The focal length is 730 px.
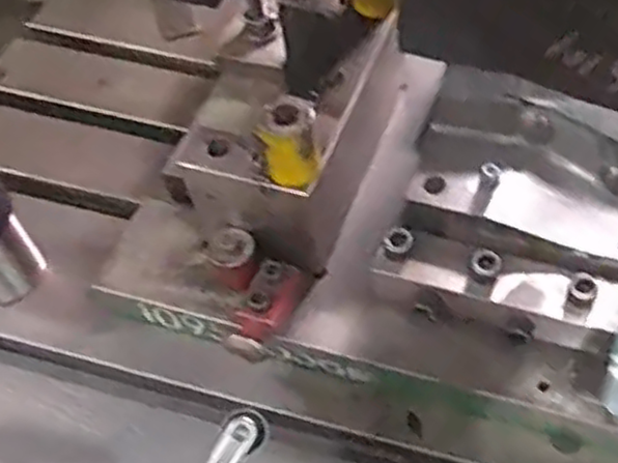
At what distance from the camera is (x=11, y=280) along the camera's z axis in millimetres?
713

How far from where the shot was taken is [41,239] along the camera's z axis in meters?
0.714

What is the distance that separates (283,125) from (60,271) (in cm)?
29.9

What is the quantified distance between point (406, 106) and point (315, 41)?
120mm

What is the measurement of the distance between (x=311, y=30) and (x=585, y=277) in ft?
1.111

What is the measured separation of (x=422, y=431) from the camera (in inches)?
23.74

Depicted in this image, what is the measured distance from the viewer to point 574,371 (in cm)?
55.8

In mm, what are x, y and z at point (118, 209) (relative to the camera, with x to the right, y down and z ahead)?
(-173, -16, 731)

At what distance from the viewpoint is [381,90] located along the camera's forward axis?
75.9 cm

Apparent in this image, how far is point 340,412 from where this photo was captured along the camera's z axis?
626 mm

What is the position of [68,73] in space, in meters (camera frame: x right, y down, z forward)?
(-0.250, -0.165, 0.864)

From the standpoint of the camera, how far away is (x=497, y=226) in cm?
59.4

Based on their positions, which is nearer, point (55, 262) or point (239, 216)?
point (239, 216)

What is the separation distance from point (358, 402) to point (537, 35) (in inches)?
13.43

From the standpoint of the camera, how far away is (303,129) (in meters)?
0.538

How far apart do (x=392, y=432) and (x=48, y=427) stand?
0.294 metres

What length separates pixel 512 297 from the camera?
1.858 feet

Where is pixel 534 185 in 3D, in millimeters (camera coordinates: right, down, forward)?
(193, -38, 611)

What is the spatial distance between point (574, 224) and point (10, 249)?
1.635ft
